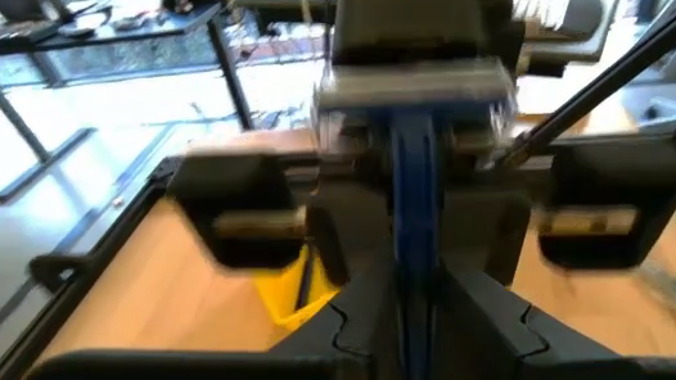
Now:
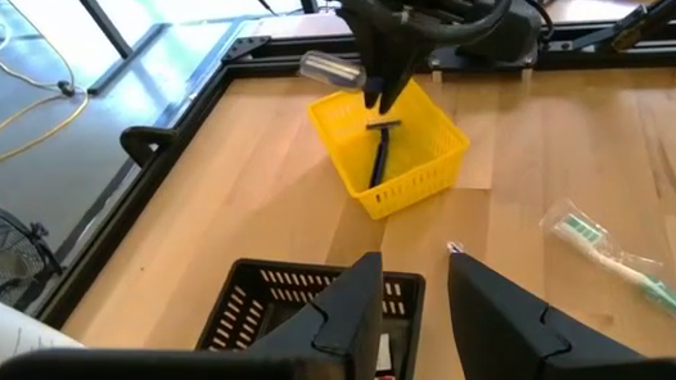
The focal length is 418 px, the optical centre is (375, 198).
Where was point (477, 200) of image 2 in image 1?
hidden
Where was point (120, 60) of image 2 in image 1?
[36, 165]
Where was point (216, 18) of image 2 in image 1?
[147, 122]
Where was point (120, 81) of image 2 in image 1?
[34, 187]
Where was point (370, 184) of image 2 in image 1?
[295, 308]
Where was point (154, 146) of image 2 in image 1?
[67, 274]
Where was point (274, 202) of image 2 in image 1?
[197, 329]
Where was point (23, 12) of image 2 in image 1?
out of view
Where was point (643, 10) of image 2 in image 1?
[526, 135]
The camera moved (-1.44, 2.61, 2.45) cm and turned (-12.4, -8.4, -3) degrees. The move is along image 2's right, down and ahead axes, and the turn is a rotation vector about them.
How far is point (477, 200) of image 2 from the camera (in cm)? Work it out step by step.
Same point in image 1: hidden, so can't triangulate
Depth by eye ≈ 39.2 cm
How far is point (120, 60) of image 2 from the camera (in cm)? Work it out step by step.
Same point in image 1: (36, 165)
Lens distortion: small
Corrected for the turn = (36, 165) rotated by (12.4, 8.4, 3) degrees = (120, 63)
Disparity in y = 63 - 60 = 3 px, too small to triangulate
Depth by eye ≈ 266.6 cm
